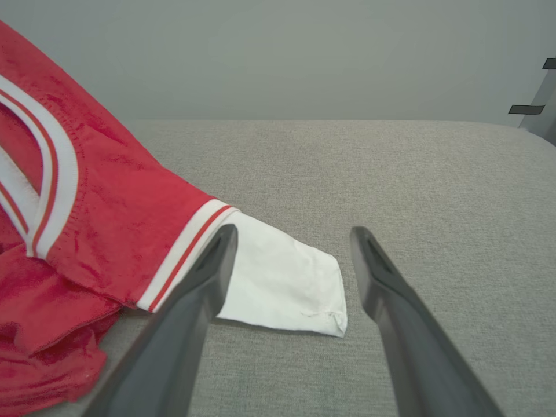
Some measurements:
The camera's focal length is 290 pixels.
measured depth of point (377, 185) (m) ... 0.288
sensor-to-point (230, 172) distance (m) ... 0.314
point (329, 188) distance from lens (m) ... 0.288
